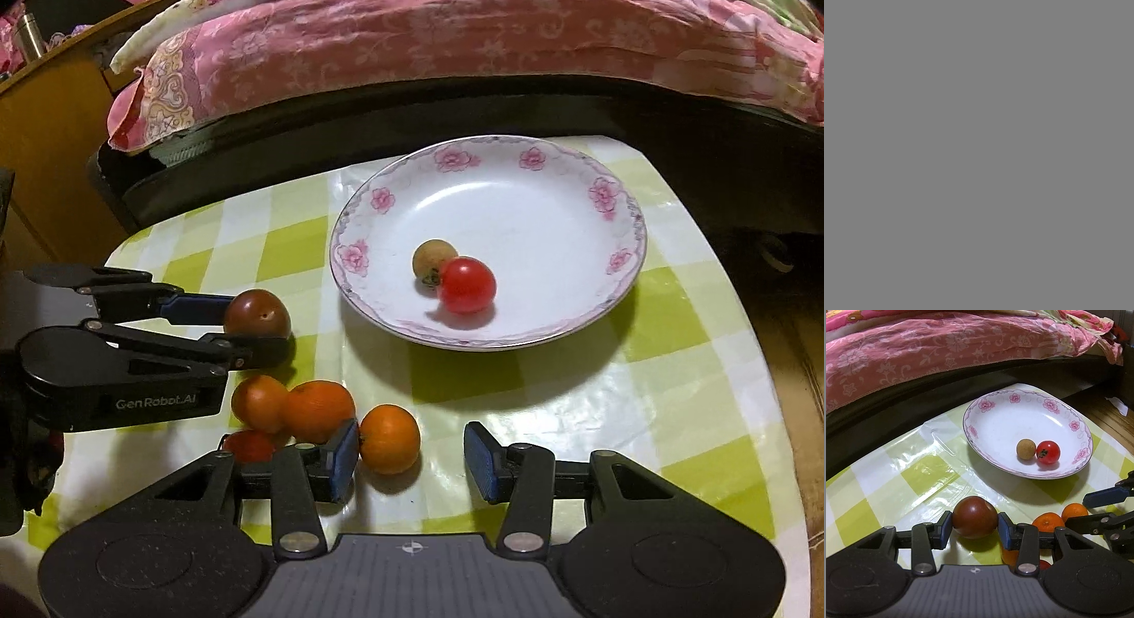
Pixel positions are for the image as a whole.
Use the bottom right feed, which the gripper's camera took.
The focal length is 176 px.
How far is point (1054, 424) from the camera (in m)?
0.257
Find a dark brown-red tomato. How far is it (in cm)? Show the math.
Pixel: (974, 520)
Endpoints: (974, 495), (974, 539)
Span in the image = 539 - 495 = 44 px
Physical span ≈ 3.7 cm
Distance = focal length × physical span / span in the image = 176 × 3.7 / 44 = 14.8 cm
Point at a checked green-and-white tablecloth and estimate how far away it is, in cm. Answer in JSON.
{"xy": [884, 490], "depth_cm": 19.6}
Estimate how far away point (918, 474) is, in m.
0.212
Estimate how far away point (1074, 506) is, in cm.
16.1
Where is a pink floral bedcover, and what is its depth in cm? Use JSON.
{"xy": [902, 357], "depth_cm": 19.0}
